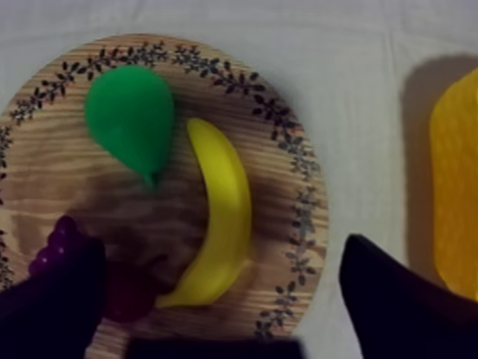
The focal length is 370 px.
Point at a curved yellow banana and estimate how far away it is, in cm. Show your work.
Location: (209, 277)
Edges: (197, 305), (226, 137)
Size in the image = √((226 - 197)² + (305 - 137)²) = 170 px
True size ≈ 12.5 cm
Depth = focal length · true size / size in the image = 370 · 12.5 / 170 = 27.2 cm
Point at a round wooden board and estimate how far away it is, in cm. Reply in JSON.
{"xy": [51, 176], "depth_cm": 27.8}
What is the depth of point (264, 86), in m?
0.277
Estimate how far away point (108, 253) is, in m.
0.282
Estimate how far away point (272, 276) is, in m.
0.282
